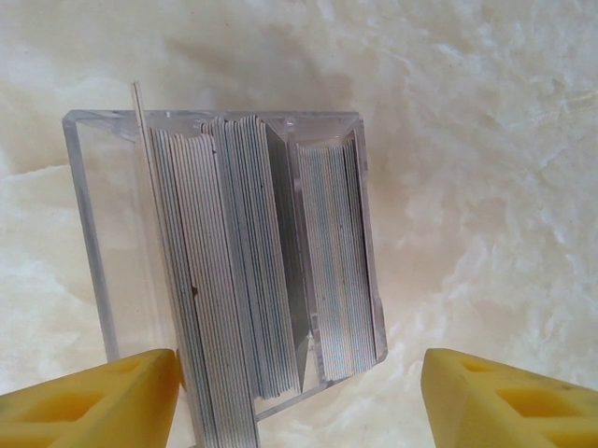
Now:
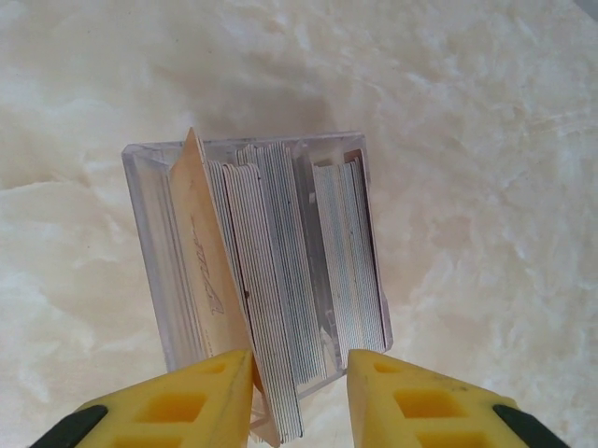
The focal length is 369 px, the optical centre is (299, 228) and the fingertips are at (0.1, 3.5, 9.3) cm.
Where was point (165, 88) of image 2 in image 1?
[181, 63]
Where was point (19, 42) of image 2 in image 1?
[28, 17]
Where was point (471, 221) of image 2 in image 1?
[506, 204]
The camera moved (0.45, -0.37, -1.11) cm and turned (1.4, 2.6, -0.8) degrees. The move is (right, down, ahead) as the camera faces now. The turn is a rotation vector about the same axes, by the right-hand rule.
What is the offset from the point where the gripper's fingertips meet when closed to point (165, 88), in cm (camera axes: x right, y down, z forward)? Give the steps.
In image 1: (181, 63)
Lens distortion: small
Without the rotation = (181, 63) rotated by (-1.4, -2.6, 0.8) degrees = (166, 70)
Disparity in y = 70 − 88 = -18 px
Pixels from centre = 70 − 228 = -158 px
Depth = (focal length × move down − pixels from centre × move ahead) ÷ disparity = (369 × (-0.37) − (-158) × (-1.11)) ÷ (-18) = (-136.53 − 175.38) ÷ (-18) = -311.91 ÷ (-18) = 17.3 cm
Right of the camera = (x − centre x) × depth ÷ focal length = (165 − 299) × 17.3 ÷ 369 = -6.3 cm
Down from the camera = (y − centre y) × depth ÷ focal length = (88 − 228) × 17.3 ÷ 369 = -6.6 cm
From the fingertips = (right, down, depth) − fingertips = (-6.3, -6.6, 17.3) − (0.1, 3.5, 9.3) = (-6.4, -10.1, 8.0) cm
Would closing now pinch that exact spot? no
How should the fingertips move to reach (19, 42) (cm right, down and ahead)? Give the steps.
In image 1: (28, 17)
Lens distortion: small
Without the rotation = (28, 17) rotated by (-1.4, -2.6, 0.8) degrees = (8, 18)
Disparity in y = 18 − 42 = -24 px
Pixels from centre = 18 − 228 = -210 px
Depth = (focal length × move down − pixels from centre × move ahead) ÷ disparity = (369 × (-0.37) − (-210) × (-1.11)) ÷ (-24) = (-136.53 − 233.1) ÷ (-24) = -369.63 ÷ (-24) = 15.4 cm
Right of the camera ≈ -11.8 cm
Down from the camera ≈ -7.9 cm
From the fingertips = (right, down, depth) − fingertips = (-11.8, -7.9, 15.4) − (0.1, 3.5, 9.3) = (-11.9, -11.4, 6.1) cm
Would closing now pinch that exact spot? no
